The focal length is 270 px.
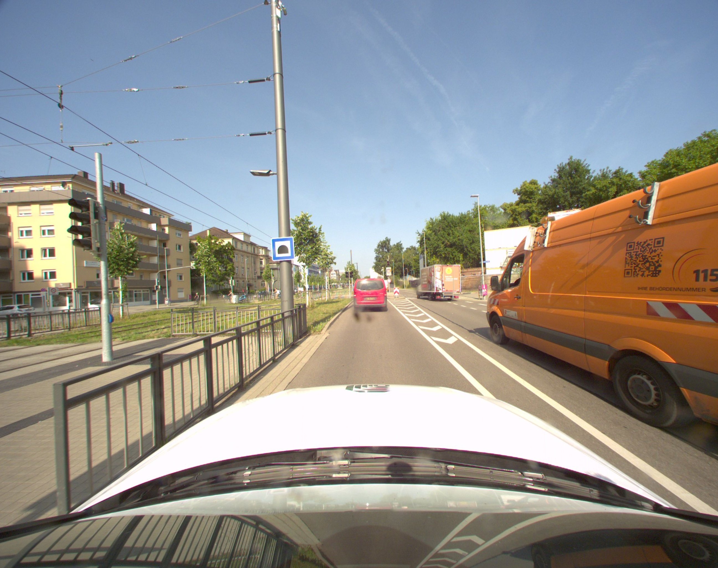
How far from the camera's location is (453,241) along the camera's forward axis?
52831 mm

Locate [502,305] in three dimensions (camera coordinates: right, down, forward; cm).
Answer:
(317, 53, 616)

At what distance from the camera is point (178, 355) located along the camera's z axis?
6.25m

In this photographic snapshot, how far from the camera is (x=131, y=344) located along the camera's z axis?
791 centimetres

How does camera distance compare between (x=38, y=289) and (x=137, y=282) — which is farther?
(x=137, y=282)

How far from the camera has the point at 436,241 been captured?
5423 centimetres

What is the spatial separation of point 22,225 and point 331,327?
1952 inches

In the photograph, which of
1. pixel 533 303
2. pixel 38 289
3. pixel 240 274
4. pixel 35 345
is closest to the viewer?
pixel 533 303

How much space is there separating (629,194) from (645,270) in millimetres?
952

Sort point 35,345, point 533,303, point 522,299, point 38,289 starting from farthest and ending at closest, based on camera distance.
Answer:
point 38,289 → point 35,345 → point 522,299 → point 533,303

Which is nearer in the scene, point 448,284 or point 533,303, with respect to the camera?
point 533,303

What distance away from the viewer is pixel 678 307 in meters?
2.49

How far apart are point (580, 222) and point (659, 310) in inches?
67.9

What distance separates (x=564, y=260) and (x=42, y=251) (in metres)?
53.4

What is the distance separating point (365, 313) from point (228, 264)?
5382 cm

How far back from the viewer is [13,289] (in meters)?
33.8

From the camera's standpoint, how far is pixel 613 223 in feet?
10.8

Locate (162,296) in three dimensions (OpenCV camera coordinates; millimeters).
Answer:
(-35885, 2503, 47907)

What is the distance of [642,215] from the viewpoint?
278cm

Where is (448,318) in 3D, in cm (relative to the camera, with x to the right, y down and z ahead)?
(349, 148, 1109)

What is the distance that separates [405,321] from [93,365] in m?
8.91

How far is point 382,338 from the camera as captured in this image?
7458 mm

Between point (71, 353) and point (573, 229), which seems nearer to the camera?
point (573, 229)
